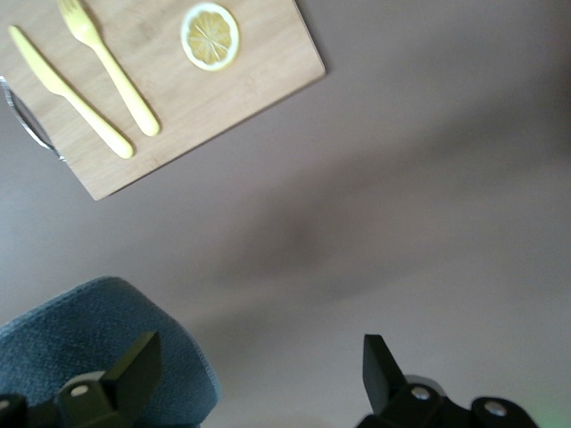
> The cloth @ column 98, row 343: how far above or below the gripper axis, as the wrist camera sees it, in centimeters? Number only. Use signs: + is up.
-0.4
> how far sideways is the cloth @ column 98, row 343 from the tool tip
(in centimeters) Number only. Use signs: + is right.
-8.2
